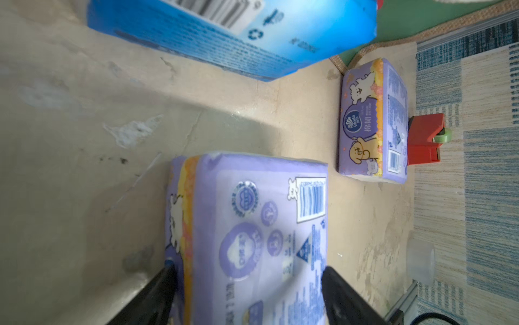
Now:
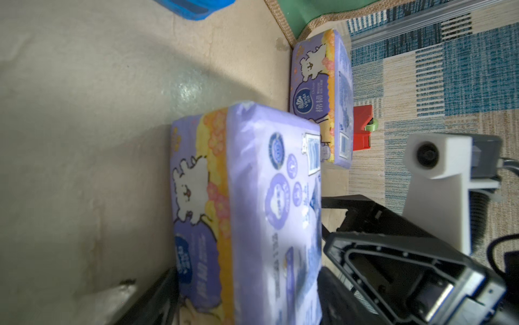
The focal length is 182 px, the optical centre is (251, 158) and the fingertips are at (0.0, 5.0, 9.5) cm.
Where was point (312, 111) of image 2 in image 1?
[360, 131]
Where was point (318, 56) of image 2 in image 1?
[367, 83]
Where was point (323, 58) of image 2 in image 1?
[371, 84]
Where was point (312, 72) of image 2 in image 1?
[361, 96]
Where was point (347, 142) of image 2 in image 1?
[399, 157]
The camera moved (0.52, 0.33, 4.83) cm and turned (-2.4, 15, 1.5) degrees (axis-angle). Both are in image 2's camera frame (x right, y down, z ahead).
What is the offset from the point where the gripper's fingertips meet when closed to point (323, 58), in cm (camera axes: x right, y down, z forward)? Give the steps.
Match in image 1: (371, 84)
Lens distortion: small
With the camera's turn undone = (371, 84) rotated by (2.4, -15, -1.5) degrees = (311, 82)
Disparity in y = 82 − 58 = 24 px
Pixels from centre = 82 − 158 = -76 px
Depth = (focal length × move down − pixels from centre × move ahead) / disparity = (182 × 0.33 − (-76) × 4.83) / 24 = (60.06 − (-367.08)) / 24 = 427.14 / 24 = 17.8 cm
Right of the camera ≈ 7.1 cm
Down from the camera ≈ -9.1 cm
Offset = (right, down, depth) − fingertips = (7.1, -9.1, 17.8) − (0.0, 5.0, 9.5) = (7.1, -14.1, 8.3) cm
Would the fingertips close on that exact spot? no
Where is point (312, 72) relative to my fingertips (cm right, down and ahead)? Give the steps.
Match in image 1: (361, 96)
Lens distortion: small
With the camera's turn undone = (361, 96) rotated by (2.4, -15, -1.5) degrees = (303, 93)
Disparity in y = 93 − 72 = 21 px
Pixels from centre = 93 − 158 = -65 px
Depth = (focal length × move down − pixels from centre × move ahead) / disparity = (182 × 0.33 − (-65) × 4.83) / 21 = (60.06 − (-313.95)) / 21 = 374.01 / 21 = 17.8 cm
Right of the camera ≈ 6.1 cm
Down from the camera ≈ -7.9 cm
Offset = (right, down, depth) − fingertips = (6.1, -7.9, 17.8) − (0.0, 5.0, 9.5) = (6.1, -12.9, 8.3) cm
Would the fingertips close on that exact spot? no
